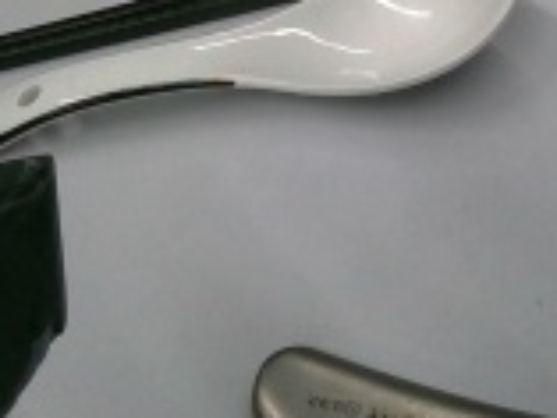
Operator: What's the depth to point (416, 292)?
A: 5.8 in
B: 3.0 in
Robot: A: 5.8 in
Operator: Which is at a greater distance from the camera, point (462, 394) or point (338, 256)?
A: point (462, 394)
B: point (338, 256)
Robot: B: point (338, 256)
Operator: How much distance separates the camera from point (509, 185)?
A: 6.1 in
B: 4.3 in
Robot: A: 6.1 in
Operator: How far off is point (257, 189) from whoever took this picture?
A: 13.3 in
B: 6.6 in
Robot: B: 6.6 in
Operator: What's the depth to point (26, 76)?
A: 2.0 in
B: 1.0 in
C: 8.0 in
D: 4.0 in
Robot: C: 8.0 in
Operator: What distance is point (193, 394) from the camera at?
A: 3.7 in
B: 2.3 in
C: 1.5 in
D: 5.8 in
Robot: D: 5.8 in
